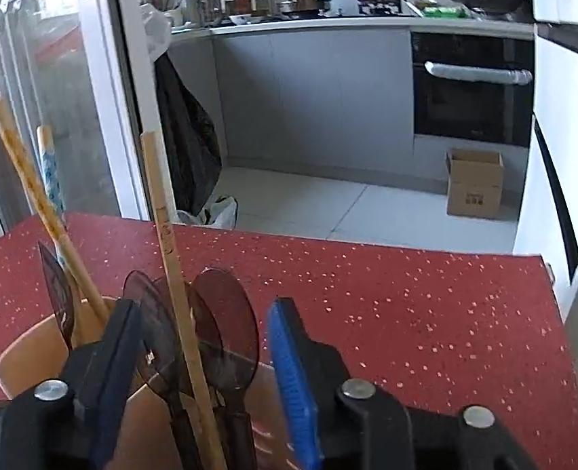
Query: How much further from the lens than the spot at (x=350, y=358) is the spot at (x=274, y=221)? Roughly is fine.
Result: 1.4 metres behind.
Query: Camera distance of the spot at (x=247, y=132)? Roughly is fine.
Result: Roughly 2.1 metres.
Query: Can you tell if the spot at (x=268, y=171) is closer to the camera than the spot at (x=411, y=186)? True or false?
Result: false
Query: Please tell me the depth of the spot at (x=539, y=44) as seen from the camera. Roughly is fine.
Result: Somewhere near 0.9 metres.
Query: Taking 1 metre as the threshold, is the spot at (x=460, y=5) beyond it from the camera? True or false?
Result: true
